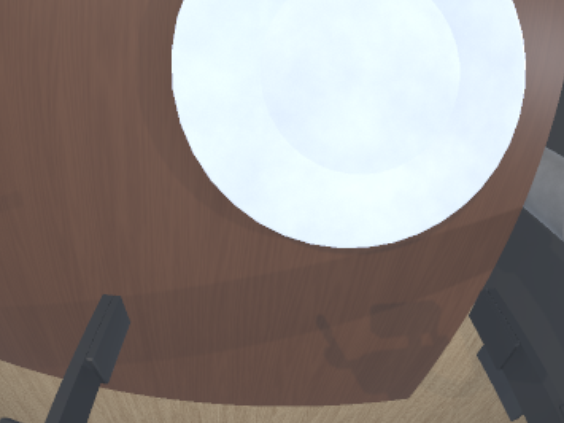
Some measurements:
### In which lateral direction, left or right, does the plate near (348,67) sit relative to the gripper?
Right

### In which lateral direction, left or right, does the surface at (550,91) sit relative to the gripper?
Right

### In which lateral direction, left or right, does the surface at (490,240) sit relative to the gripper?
Right

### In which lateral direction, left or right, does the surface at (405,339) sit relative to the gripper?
Right

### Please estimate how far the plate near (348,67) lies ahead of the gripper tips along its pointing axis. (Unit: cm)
~17.4cm

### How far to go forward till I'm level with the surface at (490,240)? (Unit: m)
~0.182m

